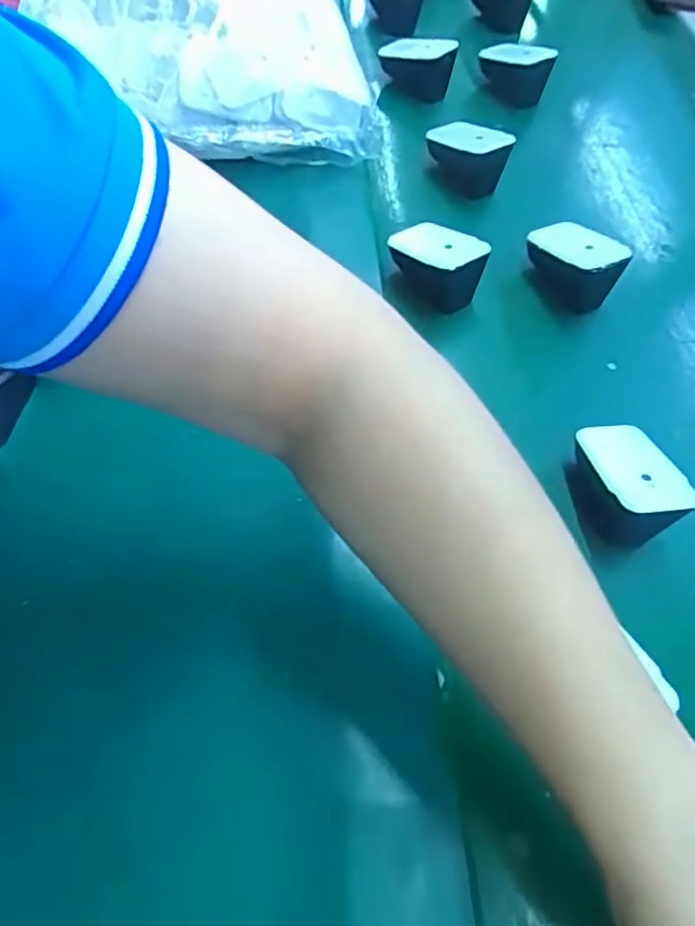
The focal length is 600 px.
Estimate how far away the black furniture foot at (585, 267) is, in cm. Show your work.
Opposite edges: (529, 233), (612, 289)
Real size: about 7.4 cm
Size in pixels = sqrt((612 - 529)^2 + (289 - 233)^2) = 100 px
Depth = focal length * real size / size in pixels = 600 * 7.4 / 100 = 44.4 cm
